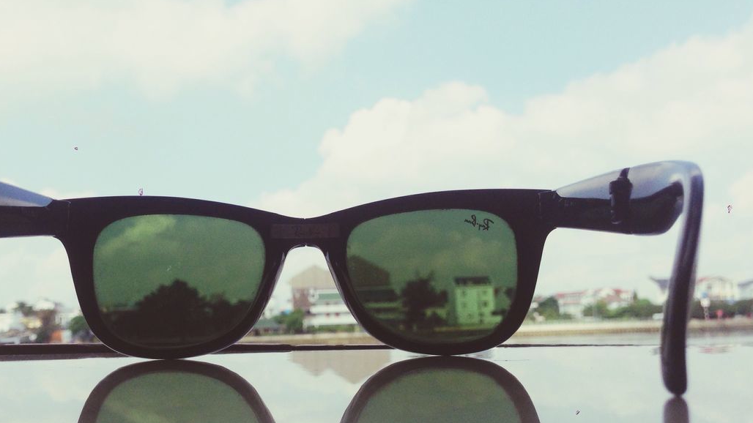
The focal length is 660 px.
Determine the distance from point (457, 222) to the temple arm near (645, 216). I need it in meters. 0.039 meters.
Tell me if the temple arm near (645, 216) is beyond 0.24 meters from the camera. No.
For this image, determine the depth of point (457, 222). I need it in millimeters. 146 millimeters.
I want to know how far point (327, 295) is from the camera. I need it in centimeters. 15.6 centimeters.
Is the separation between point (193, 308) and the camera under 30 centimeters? Yes.
